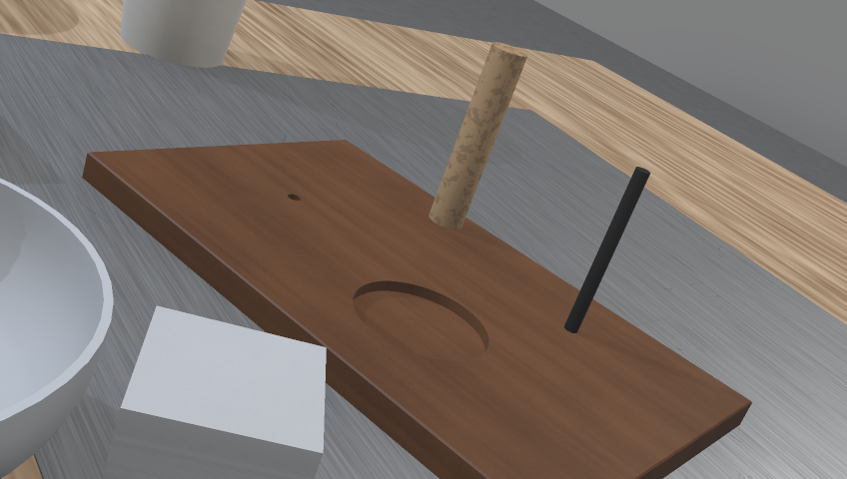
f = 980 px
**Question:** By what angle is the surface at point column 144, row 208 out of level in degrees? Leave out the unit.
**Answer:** 90

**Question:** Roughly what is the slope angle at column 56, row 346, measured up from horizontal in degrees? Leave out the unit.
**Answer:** 55

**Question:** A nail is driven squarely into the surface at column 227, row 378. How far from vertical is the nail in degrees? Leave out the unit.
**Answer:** 0

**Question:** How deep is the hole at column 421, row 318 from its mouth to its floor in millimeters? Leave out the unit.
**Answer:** 4

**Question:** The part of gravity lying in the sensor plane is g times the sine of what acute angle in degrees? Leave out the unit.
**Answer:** 67

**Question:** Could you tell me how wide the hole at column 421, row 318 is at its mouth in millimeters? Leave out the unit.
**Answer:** 42

